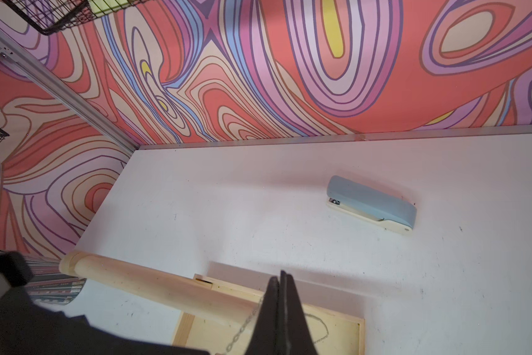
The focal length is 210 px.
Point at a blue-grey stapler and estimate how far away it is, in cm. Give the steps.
Location: (358, 200)
Edge pixels: (365, 220), (376, 190)
Span in pixels = sqrt((376 - 365)^2 + (220 - 190)^2) = 32 px
Physical span ≈ 5.9 cm
Depth = focal length * physical span / span in pixels = 210 * 5.9 / 32 = 38.7 cm
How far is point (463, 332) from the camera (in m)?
0.28
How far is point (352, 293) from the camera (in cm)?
33.9
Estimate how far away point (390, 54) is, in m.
0.37
